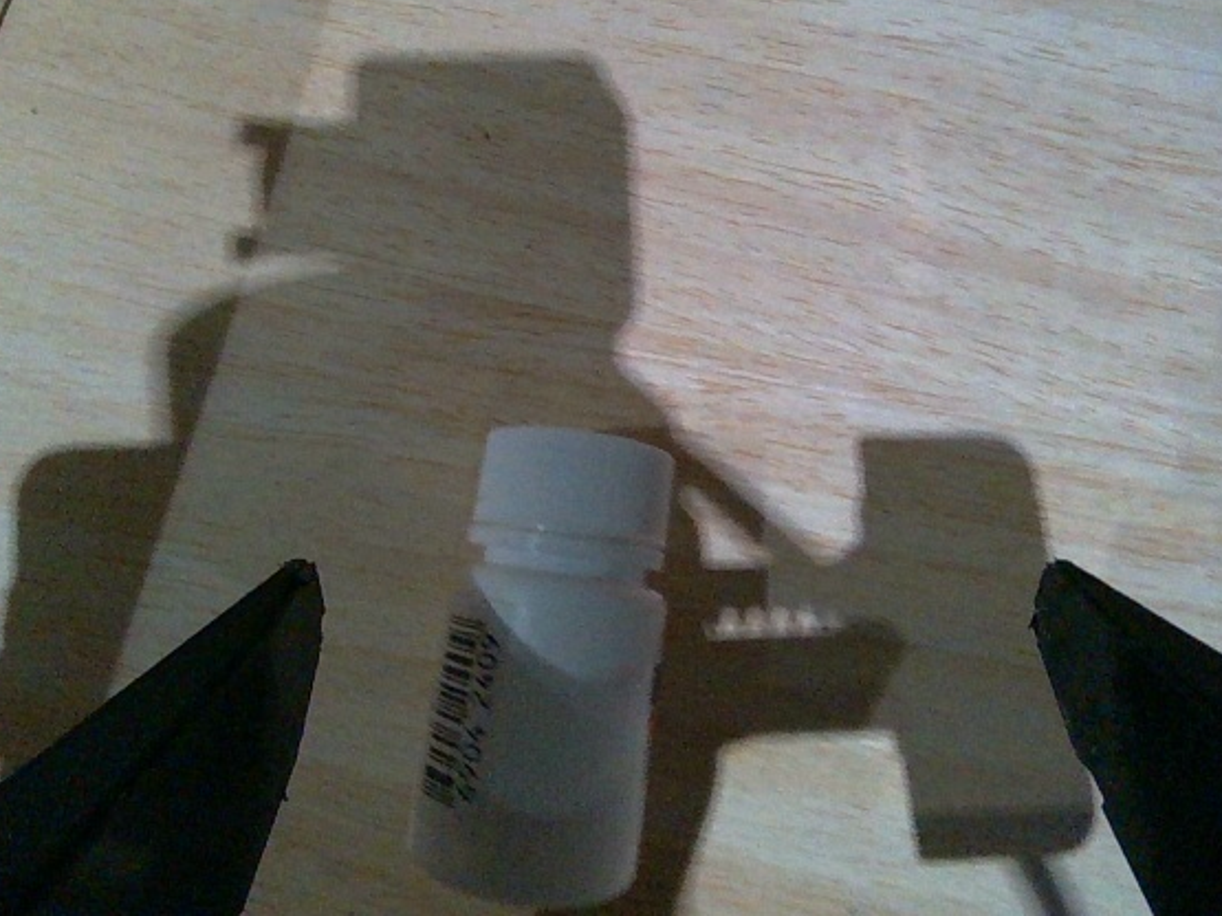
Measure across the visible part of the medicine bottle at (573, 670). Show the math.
Real size ≈ 2.4 cm
Endpoints: (444, 652), (651, 682)
Size in pixels = √((651 - 444)² + (682 - 652)²) = 209 px
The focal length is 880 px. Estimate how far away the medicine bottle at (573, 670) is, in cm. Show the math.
Distance from the camera = focal length × real size / size in pixels = 880 × 2.4 / 209 = 10.1 cm
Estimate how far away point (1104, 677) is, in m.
0.089
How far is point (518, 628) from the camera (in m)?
0.097
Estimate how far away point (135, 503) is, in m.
0.136
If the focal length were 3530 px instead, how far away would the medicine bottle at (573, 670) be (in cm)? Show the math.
Distance from the camera = focal length × real size / size in pixels = 3530 × 2.4 / 209 = 40.5 cm
